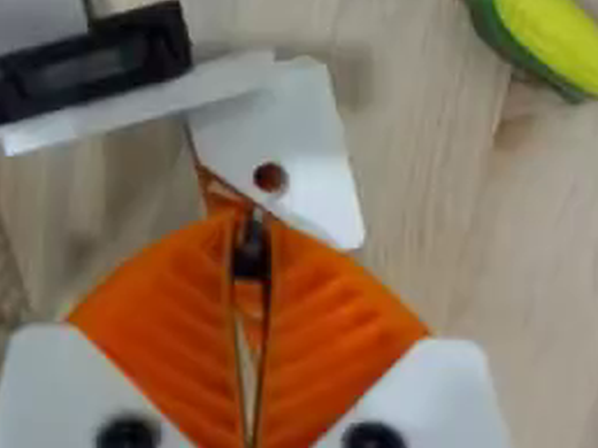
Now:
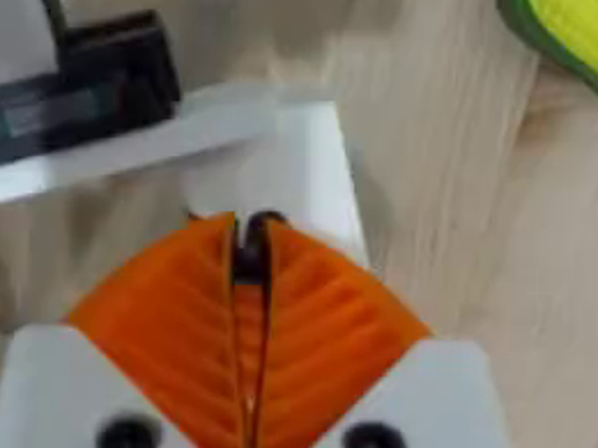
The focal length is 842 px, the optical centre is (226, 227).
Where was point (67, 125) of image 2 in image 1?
[97, 80]
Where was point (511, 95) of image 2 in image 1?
[487, 102]
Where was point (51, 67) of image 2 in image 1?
[83, 30]
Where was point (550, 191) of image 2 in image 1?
[527, 192]
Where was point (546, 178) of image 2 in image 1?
[523, 179]
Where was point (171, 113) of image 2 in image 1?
[185, 71]
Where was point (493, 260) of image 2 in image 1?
[477, 258]
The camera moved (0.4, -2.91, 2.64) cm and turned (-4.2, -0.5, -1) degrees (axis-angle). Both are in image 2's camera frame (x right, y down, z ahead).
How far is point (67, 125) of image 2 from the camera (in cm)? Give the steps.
Same point in image 1: (97, 80)
Lens distortion: small
With the camera's turn undone = (97, 80) rotated by (4.2, 0.5, 1) degrees = (106, 13)
Parallax in y = 13 − 125 = -112 px
Pixels from centre = 13 − 227 = -214 px
Depth = (focal length × move down − pixels from centre × move ahead) ÷ parallax = (842 × (-2.91) − (-214) × 2.64) ÷ (-112) = (-2450.22 − (-564.96)) ÷ (-112) = -1885.26 ÷ (-112) = 16.8 cm
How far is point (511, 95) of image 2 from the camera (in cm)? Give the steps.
Same point in image 1: (487, 102)
Lens distortion: small
With the camera's turn undone = (487, 102) rotated by (4.2, 0.5, 1) degrees = (501, 42)
Parallax in y = 42 − 95 = -53 px
Pixels from centre = 42 − 227 = -185 px
Depth = (focal length × move down − pixels from centre × move ahead) ÷ parallax = (842 × (-2.91) − (-185) × 2.64) ÷ (-53) = (-2450.22 − (-488.4)) ÷ (-53) = -1961.82 ÷ (-53) = 37.0 cm
